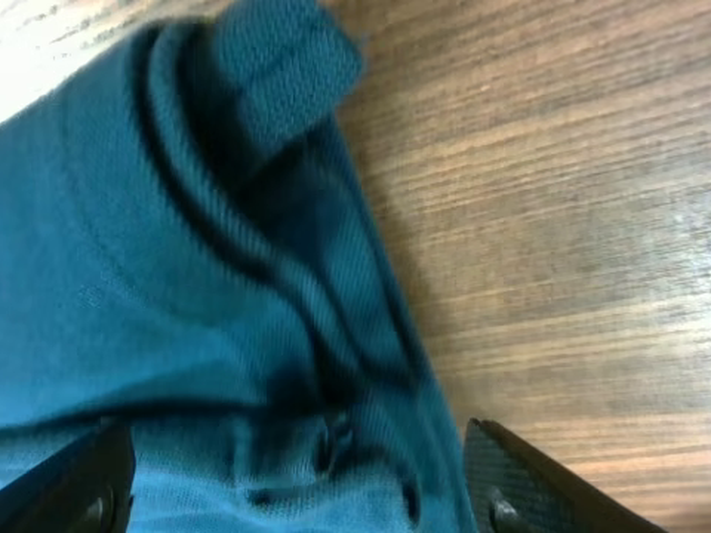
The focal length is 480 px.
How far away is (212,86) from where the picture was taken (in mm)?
73

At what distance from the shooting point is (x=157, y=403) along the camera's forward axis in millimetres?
113

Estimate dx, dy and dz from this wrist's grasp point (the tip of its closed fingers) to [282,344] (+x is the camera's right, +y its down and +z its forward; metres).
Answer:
(-0.007, -0.018, 0.009)

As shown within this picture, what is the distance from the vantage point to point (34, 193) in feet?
0.276

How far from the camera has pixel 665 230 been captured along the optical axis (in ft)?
0.330

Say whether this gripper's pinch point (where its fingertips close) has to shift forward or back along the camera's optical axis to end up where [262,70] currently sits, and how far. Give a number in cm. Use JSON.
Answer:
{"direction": "back", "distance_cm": 2.3}

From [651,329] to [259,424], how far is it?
89mm

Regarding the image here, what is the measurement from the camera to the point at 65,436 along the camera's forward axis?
0.117 meters

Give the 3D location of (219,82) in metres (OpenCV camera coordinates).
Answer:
(-0.021, -0.029, 0.072)

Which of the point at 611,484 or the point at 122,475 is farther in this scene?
the point at 611,484

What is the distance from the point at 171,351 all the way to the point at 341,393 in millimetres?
39

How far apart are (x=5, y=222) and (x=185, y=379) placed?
5.1 centimetres

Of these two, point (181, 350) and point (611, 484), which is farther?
point (611, 484)

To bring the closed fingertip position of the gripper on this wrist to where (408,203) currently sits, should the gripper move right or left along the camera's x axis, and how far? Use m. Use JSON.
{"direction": "right", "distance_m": 0.020}

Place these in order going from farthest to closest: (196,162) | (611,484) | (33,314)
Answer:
(611,484), (33,314), (196,162)

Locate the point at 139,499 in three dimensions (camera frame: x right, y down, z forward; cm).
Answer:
(-5.9, 6.4, 12.5)

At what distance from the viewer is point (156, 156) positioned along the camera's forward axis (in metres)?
0.071

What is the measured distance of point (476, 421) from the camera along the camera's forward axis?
0.095 meters

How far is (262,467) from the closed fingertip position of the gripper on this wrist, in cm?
1.5

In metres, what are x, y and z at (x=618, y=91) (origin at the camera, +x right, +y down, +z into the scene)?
(0.047, -0.032, 0.091)

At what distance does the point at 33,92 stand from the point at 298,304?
0.080 m

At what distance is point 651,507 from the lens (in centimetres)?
13.2

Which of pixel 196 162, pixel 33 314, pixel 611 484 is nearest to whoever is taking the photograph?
pixel 196 162

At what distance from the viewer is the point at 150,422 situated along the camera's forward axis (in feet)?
0.373

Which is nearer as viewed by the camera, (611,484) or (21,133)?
(21,133)

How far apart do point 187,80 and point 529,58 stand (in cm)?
6.1

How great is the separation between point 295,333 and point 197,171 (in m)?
0.043
